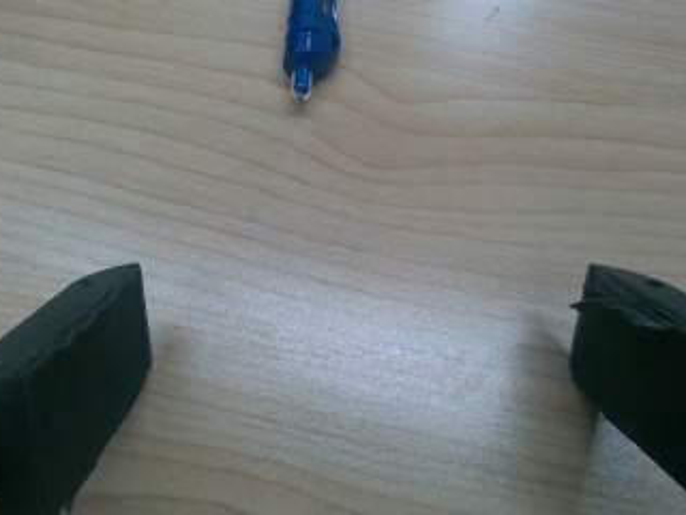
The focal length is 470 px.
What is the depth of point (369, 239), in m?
0.114
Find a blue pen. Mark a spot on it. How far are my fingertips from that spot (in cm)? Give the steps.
Where the fingertips would meet: at (355, 284), depth ≈ 11.2 cm
Blue pen: at (314, 37), depth ≈ 13.3 cm
Ahead = object depth - fingertip depth = 13.3 - 11.2 = 2.1 cm
Right of the fingertips ≈ -1.0 cm
Down from the fingertips ≈ -6.9 cm
Total distance = sqrt(ahead^2 + right^2 + down^2) = sqrt(2.1^2 + (-1.0)^2 + (-6.9)^2) = 7.3 cm
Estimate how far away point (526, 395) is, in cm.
9.7
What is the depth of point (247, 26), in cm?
14.9
